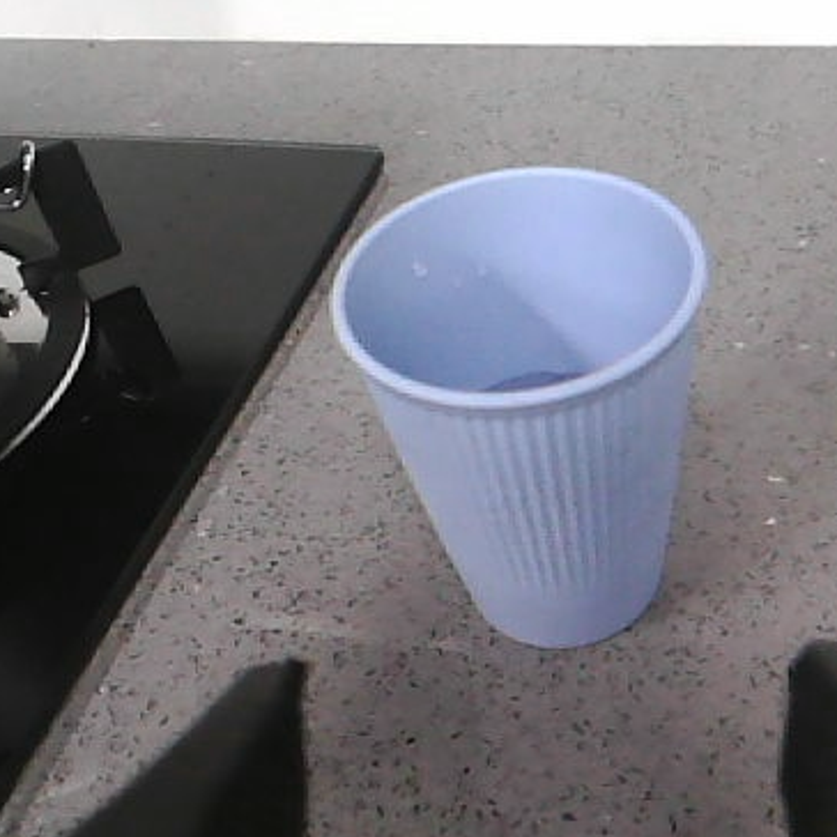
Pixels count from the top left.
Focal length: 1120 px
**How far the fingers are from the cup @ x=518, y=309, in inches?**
My estimate: 7.1 inches.

